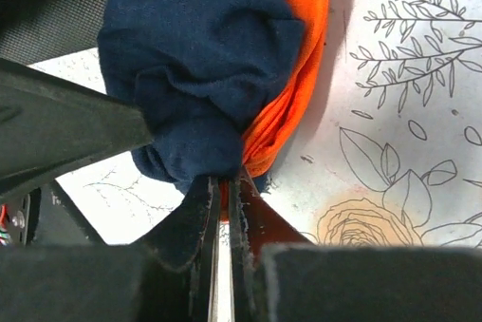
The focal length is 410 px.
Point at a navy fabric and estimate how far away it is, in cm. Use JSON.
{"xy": [199, 37], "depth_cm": 12.3}
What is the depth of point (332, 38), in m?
0.146
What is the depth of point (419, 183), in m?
0.128
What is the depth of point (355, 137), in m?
0.142
